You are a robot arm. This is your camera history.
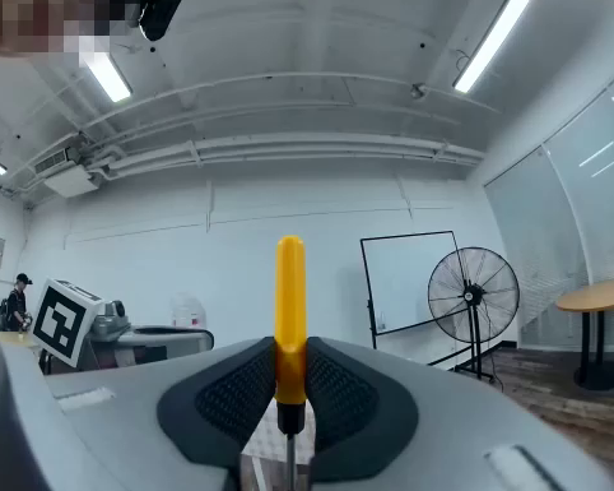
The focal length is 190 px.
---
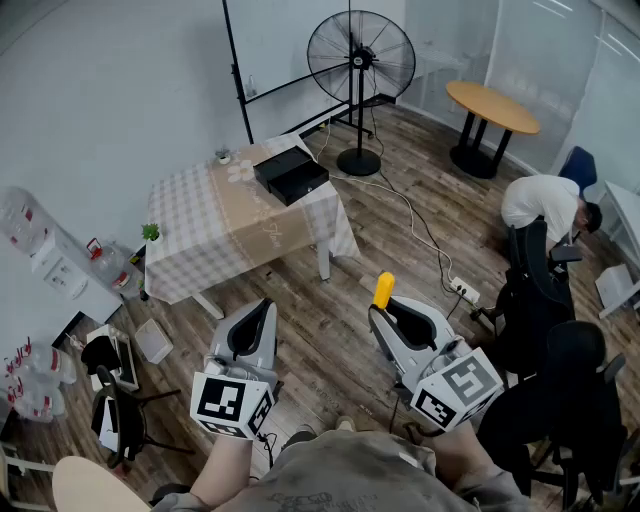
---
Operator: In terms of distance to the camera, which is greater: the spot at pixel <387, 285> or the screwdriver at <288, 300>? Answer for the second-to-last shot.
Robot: The spot at pixel <387, 285>.
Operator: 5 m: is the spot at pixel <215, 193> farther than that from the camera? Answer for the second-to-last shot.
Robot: No.
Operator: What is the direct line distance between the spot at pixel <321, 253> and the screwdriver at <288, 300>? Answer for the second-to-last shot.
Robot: 1.92 m.
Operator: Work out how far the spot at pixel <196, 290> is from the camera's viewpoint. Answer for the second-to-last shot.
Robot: 1.77 m.
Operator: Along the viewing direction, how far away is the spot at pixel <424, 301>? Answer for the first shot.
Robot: 1.67 m.
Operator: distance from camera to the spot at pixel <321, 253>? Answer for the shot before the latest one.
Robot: 2.02 m.
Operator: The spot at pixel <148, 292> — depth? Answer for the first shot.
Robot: 1.68 m.
